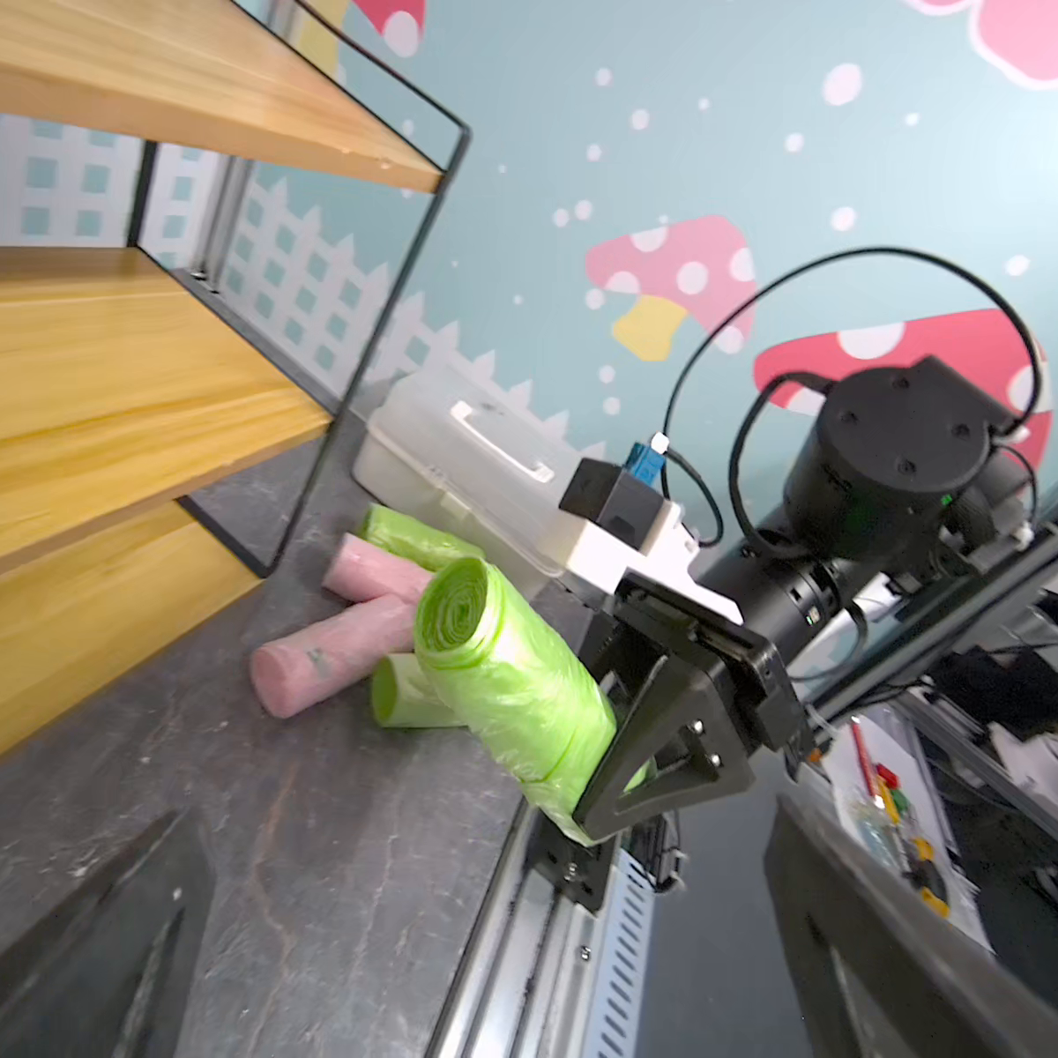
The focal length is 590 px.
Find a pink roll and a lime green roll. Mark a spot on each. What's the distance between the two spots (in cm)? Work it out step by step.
Pink roll: at (323, 659), depth ≈ 44.0 cm
Lime green roll: at (405, 699), depth ≈ 46.1 cm
Gap across the image ≈ 6.8 cm
Depth gap = 46.1 - 44.0 = 2.1 cm
Total distance = √(gap across the image² + depth gap²) = √(6.8² + 2.1²) = 7.1 cm
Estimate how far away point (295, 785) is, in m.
0.412
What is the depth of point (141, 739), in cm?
38.1
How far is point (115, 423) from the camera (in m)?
0.311
